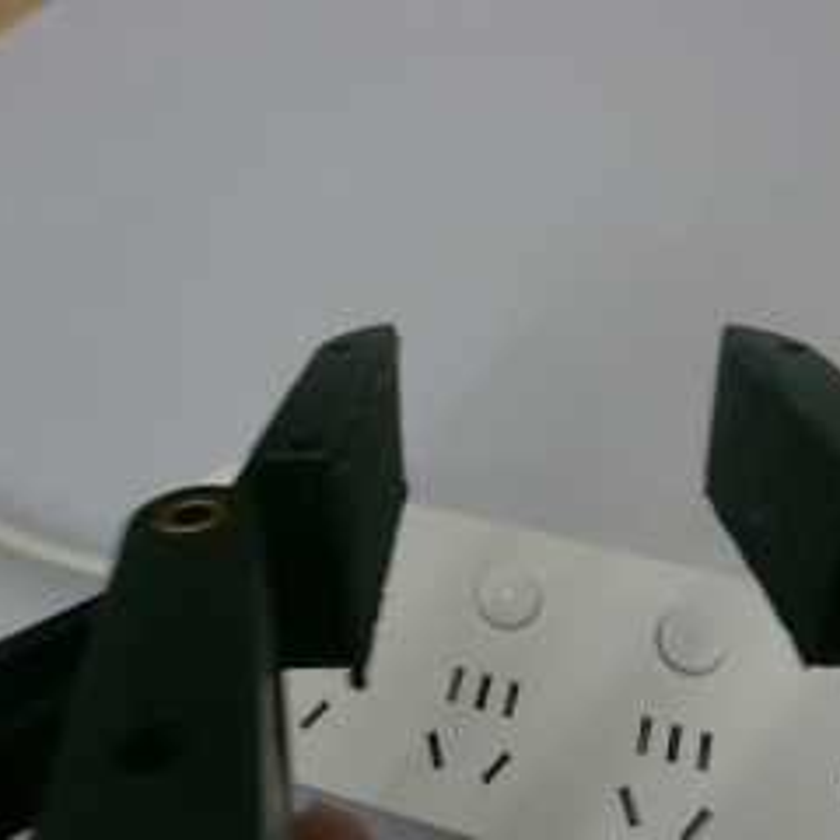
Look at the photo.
In camera coordinates, the power strip has a depth of 0.166 metres.
In reality, the round button near (x=512, y=593) is 0.015 metres wide.
The round button near (x=512, y=593) lies at roughly 0.177 metres from the camera.
